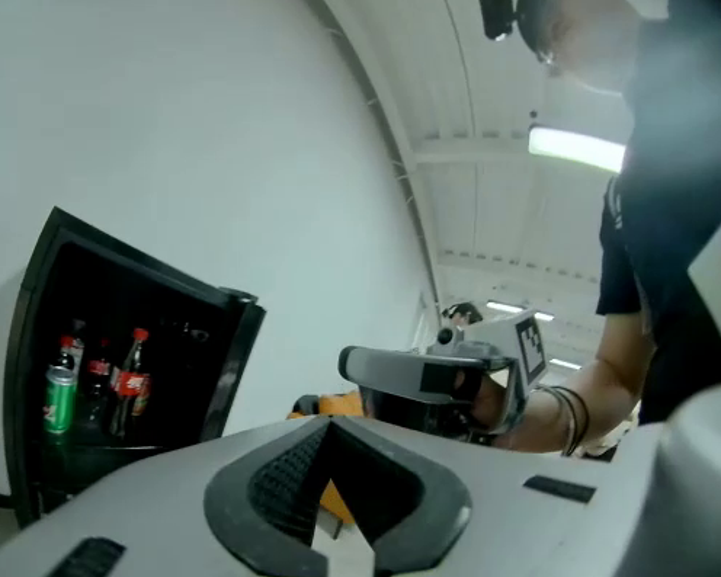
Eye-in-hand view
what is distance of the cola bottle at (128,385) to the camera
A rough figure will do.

237 mm

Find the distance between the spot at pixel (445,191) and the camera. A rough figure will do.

2124 mm

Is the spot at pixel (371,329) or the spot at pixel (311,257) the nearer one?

the spot at pixel (311,257)

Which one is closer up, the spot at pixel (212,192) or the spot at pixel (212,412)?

the spot at pixel (212,412)

